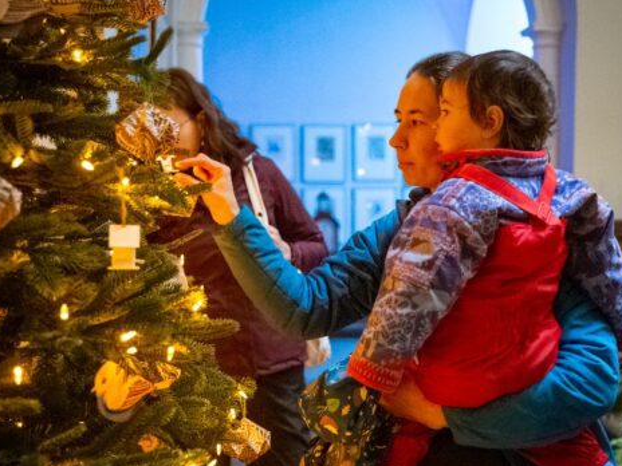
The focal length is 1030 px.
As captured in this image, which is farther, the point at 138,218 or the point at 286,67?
the point at 286,67

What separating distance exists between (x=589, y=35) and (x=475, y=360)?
4.84m

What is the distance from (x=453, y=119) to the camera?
1786 mm

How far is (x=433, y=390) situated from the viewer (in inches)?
66.2

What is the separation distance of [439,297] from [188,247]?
5.74 ft

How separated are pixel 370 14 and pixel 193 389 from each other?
9280mm

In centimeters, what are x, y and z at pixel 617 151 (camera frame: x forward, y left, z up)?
(613, -183, 48)

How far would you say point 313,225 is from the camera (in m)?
3.50

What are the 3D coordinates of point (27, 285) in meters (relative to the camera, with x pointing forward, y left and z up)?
(1.60, 0.44, -0.08)

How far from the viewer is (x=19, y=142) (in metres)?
1.56

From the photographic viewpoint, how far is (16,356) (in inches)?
61.6

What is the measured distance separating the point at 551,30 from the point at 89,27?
4928mm

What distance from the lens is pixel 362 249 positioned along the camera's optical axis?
79.4 inches

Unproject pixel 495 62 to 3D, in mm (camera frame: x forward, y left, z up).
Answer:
(1755, -314, 291)

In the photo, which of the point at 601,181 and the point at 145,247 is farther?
the point at 601,181

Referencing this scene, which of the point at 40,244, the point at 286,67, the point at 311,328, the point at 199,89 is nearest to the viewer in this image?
the point at 40,244

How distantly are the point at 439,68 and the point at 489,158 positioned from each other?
31cm

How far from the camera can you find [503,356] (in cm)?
165

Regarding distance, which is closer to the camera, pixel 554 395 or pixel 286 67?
pixel 554 395

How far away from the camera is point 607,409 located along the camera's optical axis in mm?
1713

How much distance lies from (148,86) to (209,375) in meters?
0.56

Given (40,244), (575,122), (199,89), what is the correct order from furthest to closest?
(575,122) → (199,89) → (40,244)

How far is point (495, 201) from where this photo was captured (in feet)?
5.41
